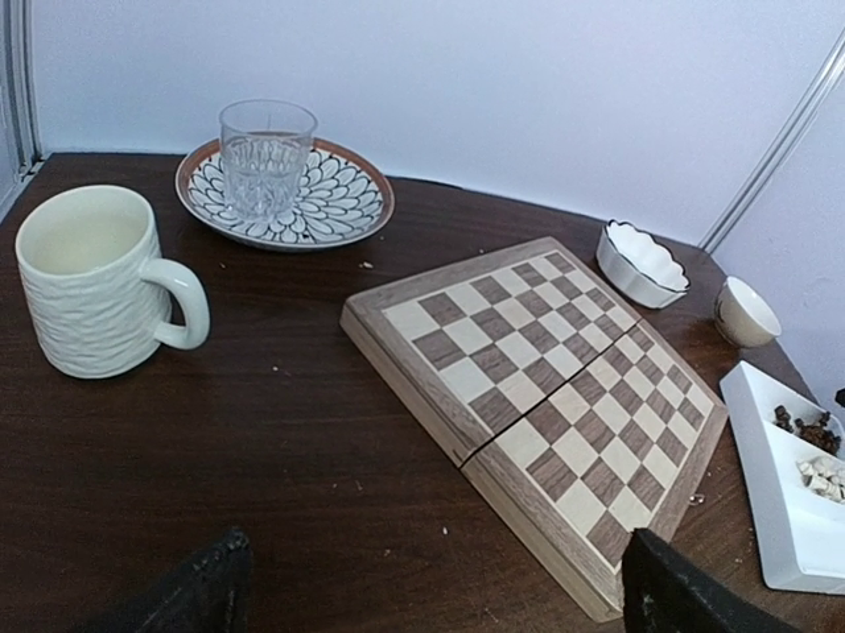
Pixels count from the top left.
gripper-frame offset to the cup at (98, 280) - left: 7.0 inches, up: 1.3 inches, forward: 4.6 inches
end effector lateral offset to the plate at (341, 207) - left: 3.8 inches
the board at (564, 408) lateral side vs the fingertips - right
Up or down in image to aim the fingers at the plate at (341, 207) - up
